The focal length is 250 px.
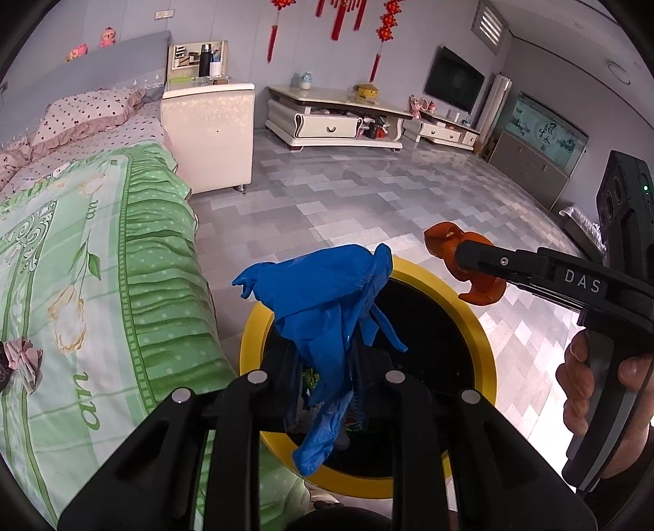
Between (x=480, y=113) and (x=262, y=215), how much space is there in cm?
480.1

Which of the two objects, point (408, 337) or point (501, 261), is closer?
point (501, 261)

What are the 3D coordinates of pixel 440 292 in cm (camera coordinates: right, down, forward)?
(14.3, 3.5, 29.6)

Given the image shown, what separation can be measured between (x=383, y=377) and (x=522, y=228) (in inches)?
106.87

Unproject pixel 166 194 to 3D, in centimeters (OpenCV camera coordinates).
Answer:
(-29.8, -13.1, 38.6)

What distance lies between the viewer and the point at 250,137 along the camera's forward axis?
110.9 cm

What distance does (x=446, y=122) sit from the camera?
9.929ft

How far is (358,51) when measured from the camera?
1.95m

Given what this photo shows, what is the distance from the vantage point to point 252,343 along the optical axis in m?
0.21

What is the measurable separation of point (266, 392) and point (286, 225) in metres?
1.15

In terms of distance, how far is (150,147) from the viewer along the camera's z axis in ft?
1.71

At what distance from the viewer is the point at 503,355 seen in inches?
35.27

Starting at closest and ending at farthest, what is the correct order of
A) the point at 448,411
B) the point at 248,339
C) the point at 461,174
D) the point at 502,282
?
the point at 448,411
the point at 502,282
the point at 248,339
the point at 461,174

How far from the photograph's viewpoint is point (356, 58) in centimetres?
202.0

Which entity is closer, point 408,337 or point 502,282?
point 502,282

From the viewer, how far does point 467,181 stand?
7.905 ft

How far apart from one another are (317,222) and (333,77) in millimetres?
1965

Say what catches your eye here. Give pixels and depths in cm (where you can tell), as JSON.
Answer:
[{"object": "peel", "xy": [444, 239], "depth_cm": 17.2}, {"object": "crumpled blue glove", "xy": [327, 302], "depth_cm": 10.9}, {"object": "TV cabinet", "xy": [335, 122], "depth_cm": 182.4}, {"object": "bin", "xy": [485, 347], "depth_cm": 24.1}, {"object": "white nightstand", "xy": [208, 135], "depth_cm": 97.9}, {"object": "green floral cover", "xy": [102, 286]}]
